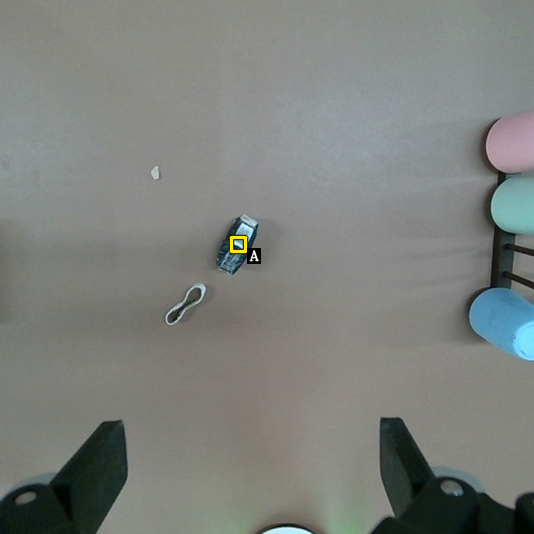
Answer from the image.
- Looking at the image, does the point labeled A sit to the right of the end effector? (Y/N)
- N
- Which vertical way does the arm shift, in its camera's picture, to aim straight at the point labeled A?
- Up in the wrist-cam view.
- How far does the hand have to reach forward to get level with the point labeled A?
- I'd say 401 millimeters.
